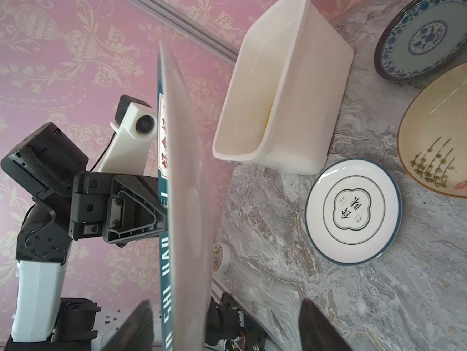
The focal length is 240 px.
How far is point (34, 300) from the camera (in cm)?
35.2
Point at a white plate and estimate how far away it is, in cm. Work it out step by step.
Position in the image: (354, 208)
Endpoints: (305, 212), (401, 212)
Size in the image = 401 - 305 = 96 px
Physical size ≈ 17.3 cm
Depth = focal length * physical size / size in the image = 240 * 17.3 / 96 = 43.2 cm
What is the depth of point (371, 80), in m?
0.475
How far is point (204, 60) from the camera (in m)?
0.875
